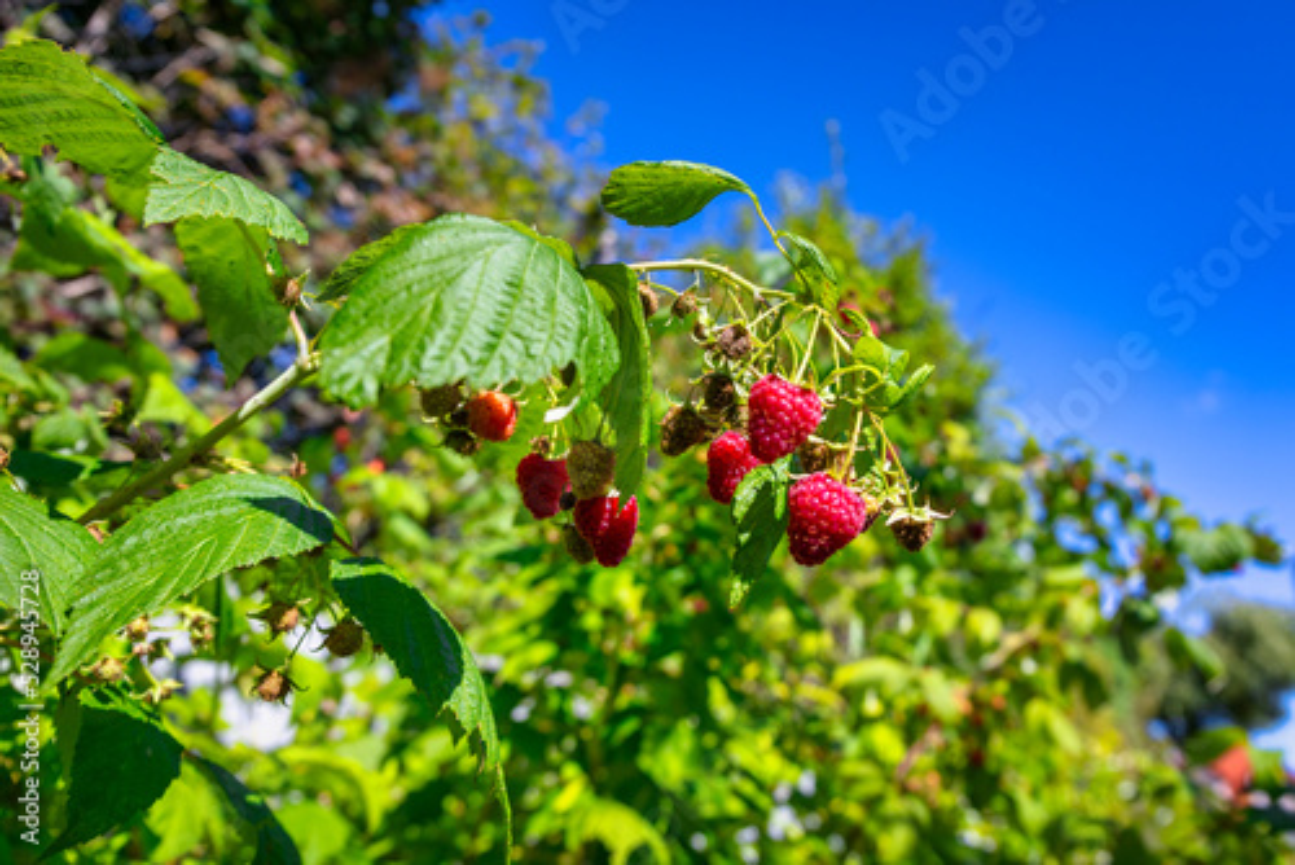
Q: Set the gripper width for the red raspberry seen at [824, 516]: how wide is it?
A: Somewhere near 0.020 m.
